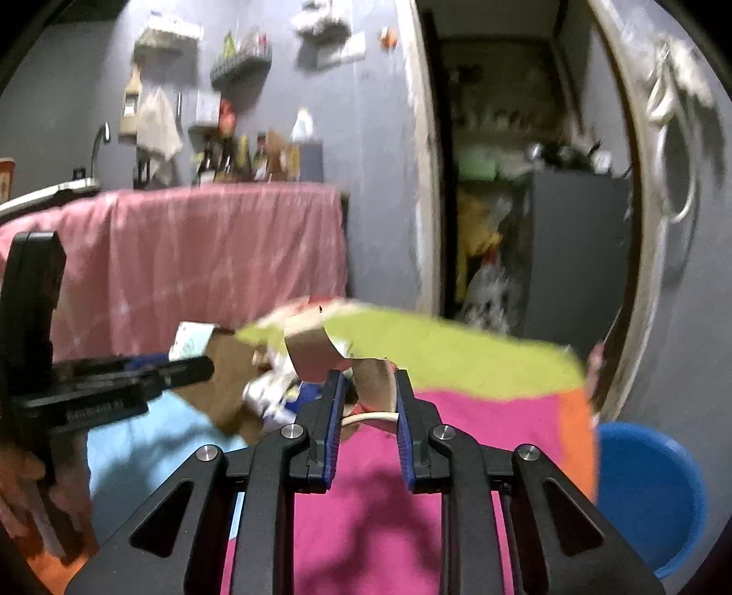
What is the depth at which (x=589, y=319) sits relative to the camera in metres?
0.893

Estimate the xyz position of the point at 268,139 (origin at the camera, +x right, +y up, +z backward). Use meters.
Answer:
(-0.272, 0.475, -0.672)

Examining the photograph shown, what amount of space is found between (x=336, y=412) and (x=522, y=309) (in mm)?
1213

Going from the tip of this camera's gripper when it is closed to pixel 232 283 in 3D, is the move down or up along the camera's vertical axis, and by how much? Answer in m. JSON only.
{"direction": "up", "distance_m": 0.074}

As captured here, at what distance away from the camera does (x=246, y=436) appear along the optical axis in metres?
0.203

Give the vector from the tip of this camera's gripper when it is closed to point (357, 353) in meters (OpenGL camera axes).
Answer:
(-0.008, -0.022, -0.213)

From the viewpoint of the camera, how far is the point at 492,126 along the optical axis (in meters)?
1.505

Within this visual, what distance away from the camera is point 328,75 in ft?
2.204

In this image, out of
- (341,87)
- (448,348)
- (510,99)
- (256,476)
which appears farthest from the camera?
(510,99)

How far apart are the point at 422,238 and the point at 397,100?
1.372 feet

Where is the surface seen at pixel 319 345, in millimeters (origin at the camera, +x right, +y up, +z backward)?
(-20, -19, -128)

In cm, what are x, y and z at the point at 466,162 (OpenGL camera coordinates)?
(67.8, 93.3, -158.5)

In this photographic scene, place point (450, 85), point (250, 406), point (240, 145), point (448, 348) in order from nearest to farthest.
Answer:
point (250, 406) < point (448, 348) < point (240, 145) < point (450, 85)

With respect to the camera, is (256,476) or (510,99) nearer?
(256,476)

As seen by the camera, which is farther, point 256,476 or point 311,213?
point 311,213

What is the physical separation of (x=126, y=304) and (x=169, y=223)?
0.131m

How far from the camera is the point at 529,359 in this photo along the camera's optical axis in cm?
26.1

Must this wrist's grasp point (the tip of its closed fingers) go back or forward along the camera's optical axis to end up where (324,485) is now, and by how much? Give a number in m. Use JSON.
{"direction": "back", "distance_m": 0.067}

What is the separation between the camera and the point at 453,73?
1452 mm

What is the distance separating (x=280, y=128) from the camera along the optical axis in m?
0.801

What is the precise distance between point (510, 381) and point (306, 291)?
0.486 metres

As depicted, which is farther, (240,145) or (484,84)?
(484,84)

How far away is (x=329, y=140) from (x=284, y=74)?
363 millimetres

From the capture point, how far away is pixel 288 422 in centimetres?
19.8

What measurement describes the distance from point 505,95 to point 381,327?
2039mm

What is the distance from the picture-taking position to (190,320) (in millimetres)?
379

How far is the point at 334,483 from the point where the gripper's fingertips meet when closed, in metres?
0.096
